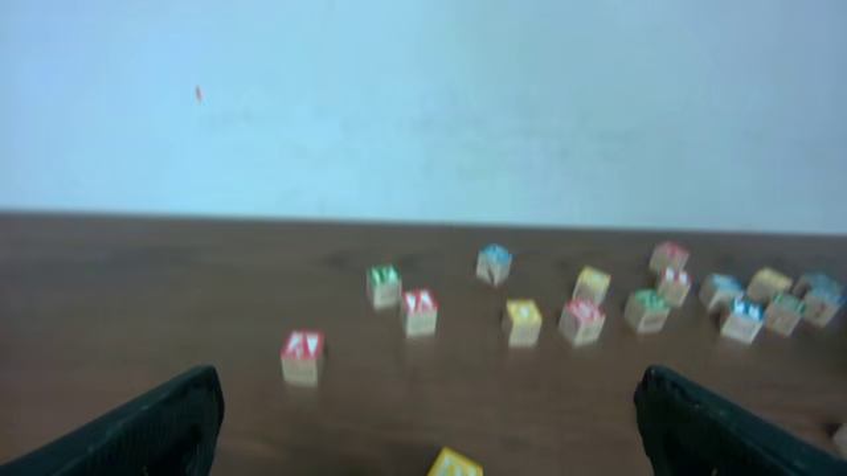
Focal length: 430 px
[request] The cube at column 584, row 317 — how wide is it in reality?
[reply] Best guess: 4.8 cm.
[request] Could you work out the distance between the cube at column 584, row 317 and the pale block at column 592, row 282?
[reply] ~6.8 cm
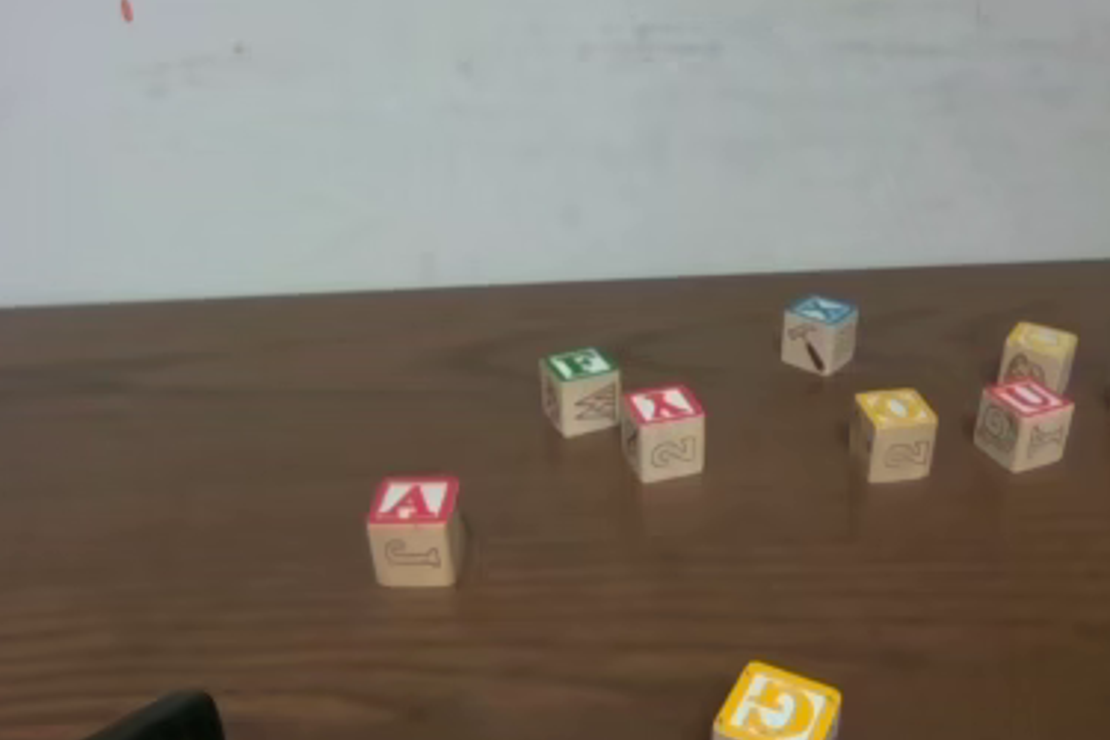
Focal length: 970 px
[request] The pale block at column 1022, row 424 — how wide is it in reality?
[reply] Best guess: 4.0 cm.
